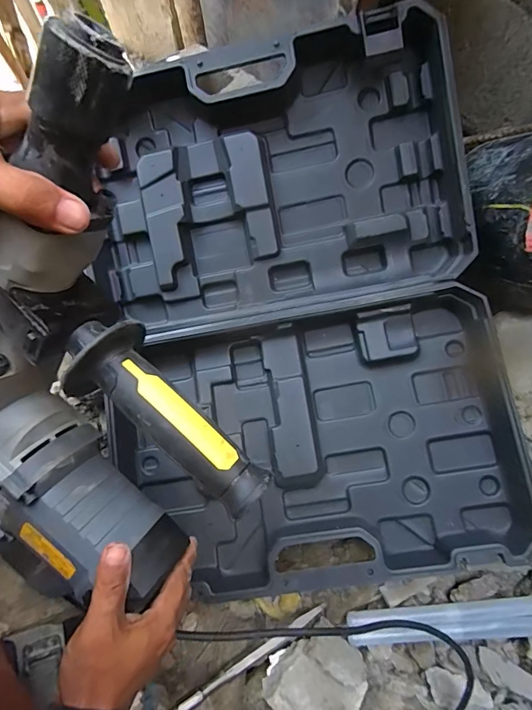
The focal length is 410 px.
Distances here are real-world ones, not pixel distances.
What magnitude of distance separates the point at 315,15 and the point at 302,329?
0.52m

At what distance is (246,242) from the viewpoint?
0.60 metres

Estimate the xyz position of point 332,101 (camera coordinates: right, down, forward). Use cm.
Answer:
(9.7, -36.6, 59.6)

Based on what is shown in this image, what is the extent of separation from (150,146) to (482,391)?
1.987 ft

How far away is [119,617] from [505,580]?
0.61 meters

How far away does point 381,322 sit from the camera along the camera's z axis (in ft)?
1.90

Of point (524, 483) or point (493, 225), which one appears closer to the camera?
point (524, 483)

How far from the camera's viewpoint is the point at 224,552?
56.3 centimetres

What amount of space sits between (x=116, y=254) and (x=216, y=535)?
0.45 meters

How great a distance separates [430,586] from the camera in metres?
0.62

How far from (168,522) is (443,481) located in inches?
15.08

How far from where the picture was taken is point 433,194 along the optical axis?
1.951ft

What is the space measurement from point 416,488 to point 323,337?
24.7 cm

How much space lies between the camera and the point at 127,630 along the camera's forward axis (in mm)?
292

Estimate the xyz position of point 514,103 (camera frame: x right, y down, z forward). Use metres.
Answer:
(0.430, -0.433, 0.709)

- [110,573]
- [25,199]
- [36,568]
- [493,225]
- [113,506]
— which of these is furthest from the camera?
[493,225]

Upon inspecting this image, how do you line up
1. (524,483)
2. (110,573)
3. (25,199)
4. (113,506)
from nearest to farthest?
(25,199)
(110,573)
(113,506)
(524,483)

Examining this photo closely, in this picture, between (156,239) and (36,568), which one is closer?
(36,568)

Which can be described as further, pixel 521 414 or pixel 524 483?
pixel 521 414

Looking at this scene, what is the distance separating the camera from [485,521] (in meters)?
0.53

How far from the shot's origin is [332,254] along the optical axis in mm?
604

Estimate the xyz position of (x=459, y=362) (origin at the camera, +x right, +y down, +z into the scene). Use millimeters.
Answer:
(278, 11, 583)

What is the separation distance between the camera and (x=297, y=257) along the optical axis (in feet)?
2.00
